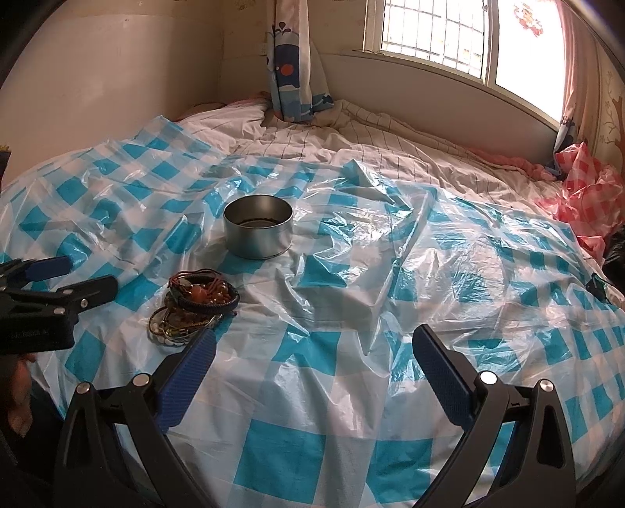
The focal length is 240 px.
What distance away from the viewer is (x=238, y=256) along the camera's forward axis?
31.1 cm

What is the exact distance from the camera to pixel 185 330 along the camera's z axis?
203 mm

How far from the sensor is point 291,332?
8.80 inches

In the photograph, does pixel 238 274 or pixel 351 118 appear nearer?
pixel 238 274

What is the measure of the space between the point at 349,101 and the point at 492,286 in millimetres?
1032

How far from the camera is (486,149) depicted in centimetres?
86.7

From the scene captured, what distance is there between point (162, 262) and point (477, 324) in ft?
1.330

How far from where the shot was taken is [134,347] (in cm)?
17.4

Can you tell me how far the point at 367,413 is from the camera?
0.498 ft

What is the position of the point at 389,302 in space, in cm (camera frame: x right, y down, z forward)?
(8.6, 4.5, 26.2)

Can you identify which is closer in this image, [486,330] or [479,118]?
[486,330]

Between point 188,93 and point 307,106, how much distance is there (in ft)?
1.868

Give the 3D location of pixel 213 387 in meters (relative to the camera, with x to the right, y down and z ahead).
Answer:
(-0.080, 0.099, 0.161)

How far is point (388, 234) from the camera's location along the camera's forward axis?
37.0cm

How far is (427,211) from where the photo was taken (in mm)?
431

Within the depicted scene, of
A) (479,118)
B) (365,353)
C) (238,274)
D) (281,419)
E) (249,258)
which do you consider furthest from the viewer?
(479,118)

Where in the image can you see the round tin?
(257,226)

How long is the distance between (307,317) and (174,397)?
0.183 metres
